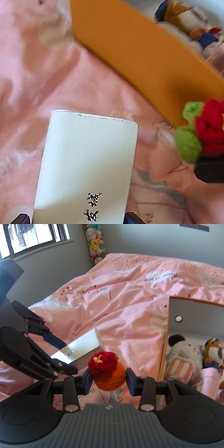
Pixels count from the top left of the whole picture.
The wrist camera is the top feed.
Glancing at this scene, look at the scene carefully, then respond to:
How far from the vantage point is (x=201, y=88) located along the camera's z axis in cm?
22.5

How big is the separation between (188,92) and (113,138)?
130 millimetres

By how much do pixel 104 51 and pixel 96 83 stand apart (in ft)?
0.16

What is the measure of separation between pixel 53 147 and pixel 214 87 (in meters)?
0.15

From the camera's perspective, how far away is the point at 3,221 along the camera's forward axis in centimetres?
20.1

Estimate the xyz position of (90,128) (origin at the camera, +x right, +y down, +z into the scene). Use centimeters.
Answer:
(-1.3, 1.0, 14.6)

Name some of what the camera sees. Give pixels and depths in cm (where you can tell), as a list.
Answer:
- orange box (128, 45): 27.5 cm
- white glasses box (88, 163)
- flower pot (223, 129): 12.3 cm

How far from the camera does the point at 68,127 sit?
0.482ft

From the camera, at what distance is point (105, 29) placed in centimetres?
28.9

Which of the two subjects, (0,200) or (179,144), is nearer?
(179,144)

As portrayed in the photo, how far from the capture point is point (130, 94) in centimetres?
30.6

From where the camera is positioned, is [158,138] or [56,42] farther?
[56,42]

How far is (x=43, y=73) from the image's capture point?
296 mm

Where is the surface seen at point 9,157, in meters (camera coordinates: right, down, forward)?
(-0.102, 0.043, 0.232)

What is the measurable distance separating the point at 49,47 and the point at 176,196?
241 mm

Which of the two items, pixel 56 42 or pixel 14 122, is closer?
pixel 14 122

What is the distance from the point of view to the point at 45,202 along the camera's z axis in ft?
0.44

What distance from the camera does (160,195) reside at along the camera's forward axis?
0.22m
